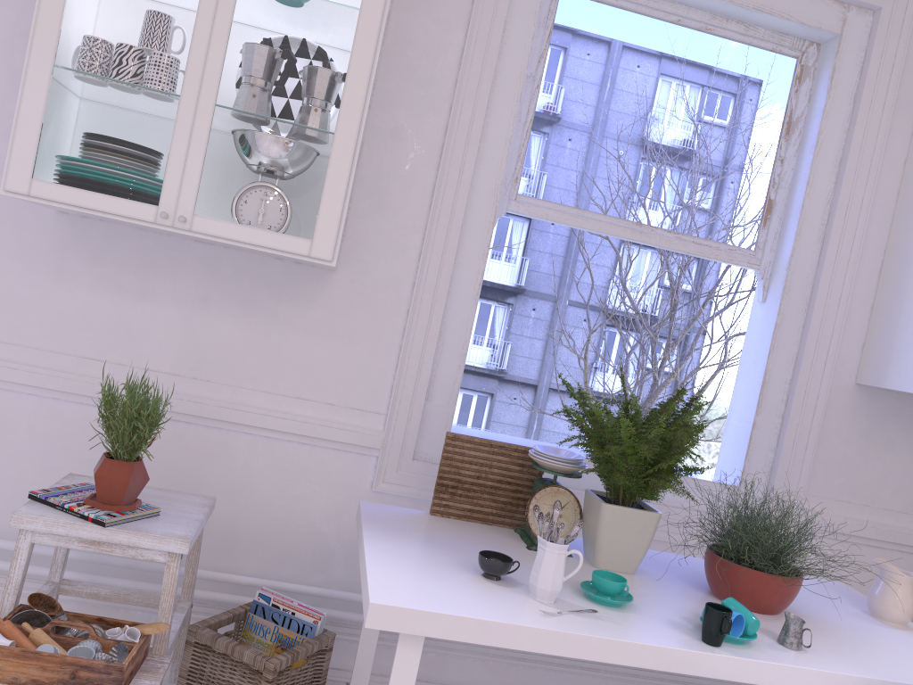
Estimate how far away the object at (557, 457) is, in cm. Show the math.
Edge pixels: (528, 452), (586, 465)
True span ≈ 16.3 cm
Apparent span = √((586 - 528)² + (465 - 452)²) = 59 px
Focal length ≈ 790 px
Depth = focal length · true span / apparent span = 790 · 16.3 / 59 = 218.3 cm
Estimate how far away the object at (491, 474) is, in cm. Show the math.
Edge pixels: (437, 473), (532, 492)
True span ≈ 27.3 cm
Apparent span = √((532 - 437)² + (492 - 473)²) = 97 px
Depth = focal length · true span / apparent span = 790 · 27.3 / 97 = 222.3 cm
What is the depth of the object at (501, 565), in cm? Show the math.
Edge pixels: (479, 565), (519, 565)
True span ≈ 9.0 cm
Apparent span = 519 - 479 = 40 px
Depth = focal length · true span / apparent span = 790 · 9.0 / 40 = 177.8 cm
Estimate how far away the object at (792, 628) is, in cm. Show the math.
Edge pixels: (799, 616), (790, 649)
True span ≈ 7.5 cm
Apparent span = √((799 - 790)² + (649 - 616)²) = 34 px
Depth = focal length · true span / apparent span = 790 · 7.5 / 34 = 174.3 cm
